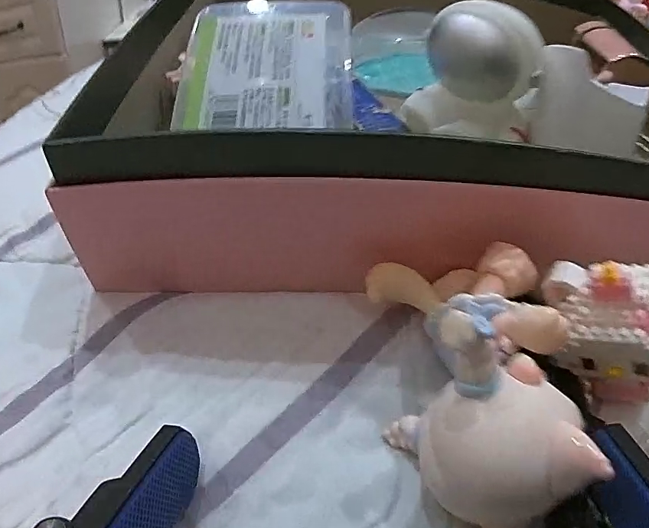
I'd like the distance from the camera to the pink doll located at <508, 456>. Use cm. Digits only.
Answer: 9
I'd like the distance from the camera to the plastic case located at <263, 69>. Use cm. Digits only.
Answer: 15
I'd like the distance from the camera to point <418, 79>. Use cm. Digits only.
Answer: 22
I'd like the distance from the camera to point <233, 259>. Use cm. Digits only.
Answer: 14
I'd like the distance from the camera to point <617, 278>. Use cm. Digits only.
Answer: 10
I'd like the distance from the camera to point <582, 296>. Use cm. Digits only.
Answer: 11
